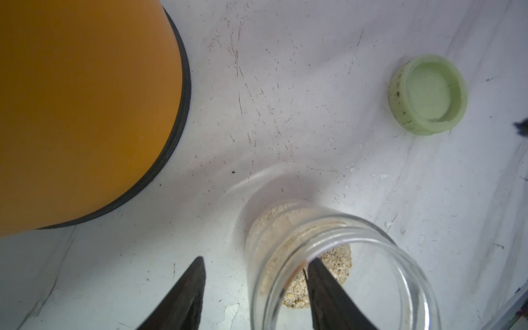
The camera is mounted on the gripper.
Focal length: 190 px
Would the centre of the photo get closer to the jar if the jar were nudged slightly leftward?
yes
If something struck the pale green lid on its left as seen in the photo, would the pale green lid move toward the middle or the edge of the frame?
the edge
